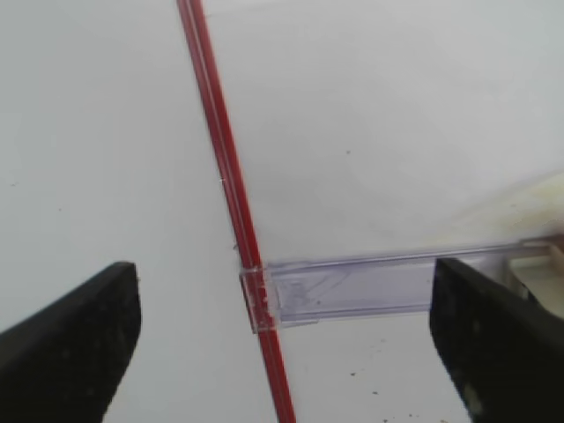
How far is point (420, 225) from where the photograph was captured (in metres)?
0.21

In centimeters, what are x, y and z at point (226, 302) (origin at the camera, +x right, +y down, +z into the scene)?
(-3.2, 6.3, 24.4)

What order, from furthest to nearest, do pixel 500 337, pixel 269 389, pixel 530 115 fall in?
pixel 269 389 > pixel 530 115 > pixel 500 337

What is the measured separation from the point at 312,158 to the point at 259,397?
0.16m

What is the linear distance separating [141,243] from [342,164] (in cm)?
11.6

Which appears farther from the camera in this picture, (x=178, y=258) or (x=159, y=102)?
(x=178, y=258)

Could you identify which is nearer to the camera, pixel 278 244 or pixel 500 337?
pixel 500 337

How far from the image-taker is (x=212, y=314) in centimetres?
24.8

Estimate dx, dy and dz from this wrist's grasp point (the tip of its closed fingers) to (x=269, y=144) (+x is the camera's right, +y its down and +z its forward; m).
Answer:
(-0.008, -0.050, 0.085)

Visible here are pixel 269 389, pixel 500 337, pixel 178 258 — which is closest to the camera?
pixel 500 337

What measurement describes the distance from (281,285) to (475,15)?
158mm

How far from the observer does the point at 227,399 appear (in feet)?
0.89

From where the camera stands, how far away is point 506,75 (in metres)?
0.18

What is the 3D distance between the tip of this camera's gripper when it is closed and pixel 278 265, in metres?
0.11

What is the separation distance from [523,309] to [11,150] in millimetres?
233

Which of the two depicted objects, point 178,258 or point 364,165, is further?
point 178,258

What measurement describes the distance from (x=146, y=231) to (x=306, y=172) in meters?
0.09

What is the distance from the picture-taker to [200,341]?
10.10 inches

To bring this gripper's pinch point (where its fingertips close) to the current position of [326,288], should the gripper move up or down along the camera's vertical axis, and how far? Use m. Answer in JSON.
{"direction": "down", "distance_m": 0.025}

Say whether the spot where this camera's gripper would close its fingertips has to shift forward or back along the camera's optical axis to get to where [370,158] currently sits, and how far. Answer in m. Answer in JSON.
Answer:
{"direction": "forward", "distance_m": 0.083}

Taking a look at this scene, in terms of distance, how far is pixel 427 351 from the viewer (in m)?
0.11

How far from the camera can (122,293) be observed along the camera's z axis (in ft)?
0.32

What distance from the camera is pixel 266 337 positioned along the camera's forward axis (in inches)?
9.84

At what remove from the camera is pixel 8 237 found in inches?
9.53

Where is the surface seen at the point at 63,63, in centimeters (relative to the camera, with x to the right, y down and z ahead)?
(-10.2, -5.9, 20.2)

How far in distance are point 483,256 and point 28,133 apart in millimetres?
235

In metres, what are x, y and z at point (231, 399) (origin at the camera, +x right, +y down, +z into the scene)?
(-0.032, 0.130, 0.271)
